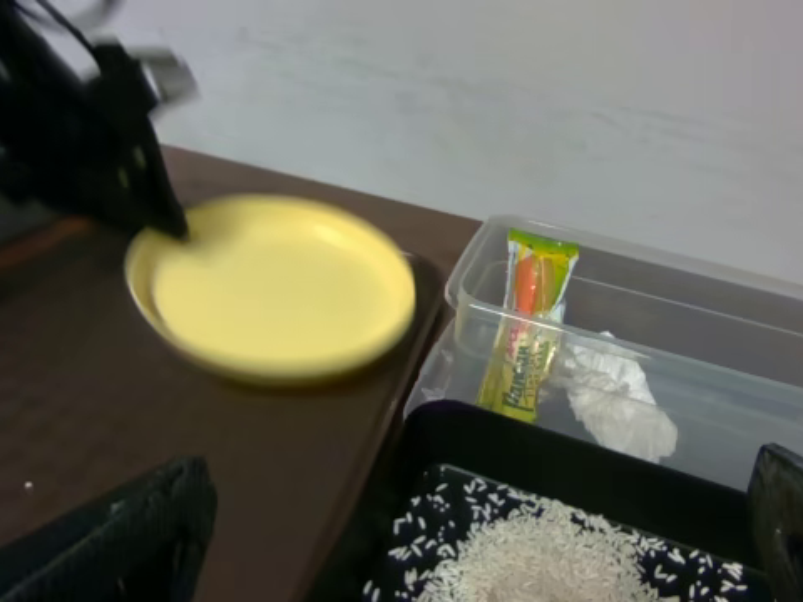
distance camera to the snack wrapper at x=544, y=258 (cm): 35
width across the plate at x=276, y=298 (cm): 19
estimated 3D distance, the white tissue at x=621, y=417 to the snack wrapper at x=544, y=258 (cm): 11
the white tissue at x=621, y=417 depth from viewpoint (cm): 33
